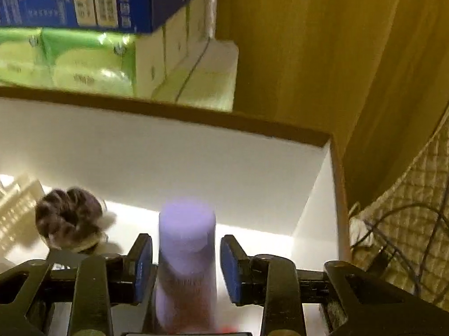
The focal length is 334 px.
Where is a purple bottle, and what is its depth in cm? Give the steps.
Position in the image: (186, 255)
Edge pixels: (158, 266), (215, 268)
Size in pixels = √((215 - 158)² + (268 - 266)²) = 57 px
Real size ≈ 2.3 cm
Distance from the camera = focal length · real size / size in pixels = 334 · 2.3 / 57 = 13.5 cm
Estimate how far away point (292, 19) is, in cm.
46.7
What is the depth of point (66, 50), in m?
0.346
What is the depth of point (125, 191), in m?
0.265
